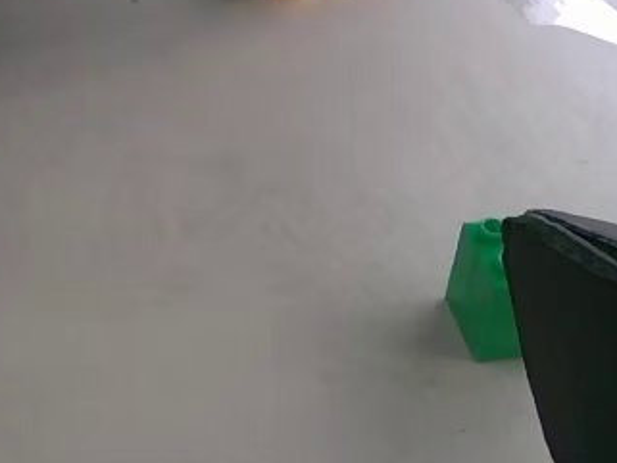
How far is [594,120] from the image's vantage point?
1.320 ft

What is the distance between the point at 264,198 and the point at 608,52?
243 millimetres

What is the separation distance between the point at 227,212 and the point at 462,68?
0.177m

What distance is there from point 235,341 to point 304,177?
0.328ft

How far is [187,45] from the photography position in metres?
0.426

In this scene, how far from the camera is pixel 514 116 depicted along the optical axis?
39.9 cm

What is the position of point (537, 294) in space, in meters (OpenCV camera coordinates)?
(0.027, 0.007, 0.097)

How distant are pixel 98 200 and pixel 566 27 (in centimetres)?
31.0

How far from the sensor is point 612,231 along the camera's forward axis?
0.095 metres

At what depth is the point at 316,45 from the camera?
43.9 centimetres

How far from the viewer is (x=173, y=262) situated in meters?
0.301

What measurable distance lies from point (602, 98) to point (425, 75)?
3.54 inches

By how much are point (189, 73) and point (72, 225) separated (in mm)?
130

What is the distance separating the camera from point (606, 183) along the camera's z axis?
0.364 metres

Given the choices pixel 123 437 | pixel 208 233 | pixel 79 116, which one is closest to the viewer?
pixel 123 437

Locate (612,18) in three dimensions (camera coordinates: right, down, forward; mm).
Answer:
(184, -132, 489)

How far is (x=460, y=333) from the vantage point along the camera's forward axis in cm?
28.8

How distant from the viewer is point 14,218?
313 mm

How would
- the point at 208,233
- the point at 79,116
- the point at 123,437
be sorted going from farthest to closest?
the point at 79,116
the point at 208,233
the point at 123,437

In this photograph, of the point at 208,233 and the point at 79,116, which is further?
the point at 79,116

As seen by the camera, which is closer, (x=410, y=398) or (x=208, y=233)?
(x=410, y=398)

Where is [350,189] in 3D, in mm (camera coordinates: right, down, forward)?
(18, -19, 344)

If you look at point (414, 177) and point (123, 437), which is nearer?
point (123, 437)
